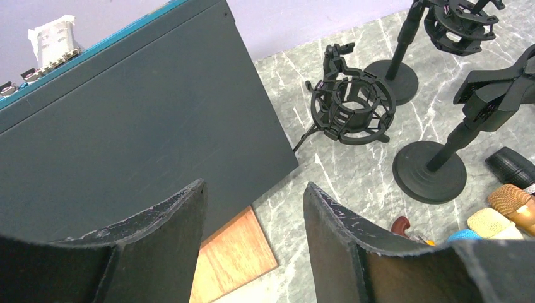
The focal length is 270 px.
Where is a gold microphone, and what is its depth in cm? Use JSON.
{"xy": [511, 201], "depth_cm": 37.6}
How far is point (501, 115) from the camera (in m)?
0.248
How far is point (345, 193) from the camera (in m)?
0.454
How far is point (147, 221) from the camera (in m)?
0.087
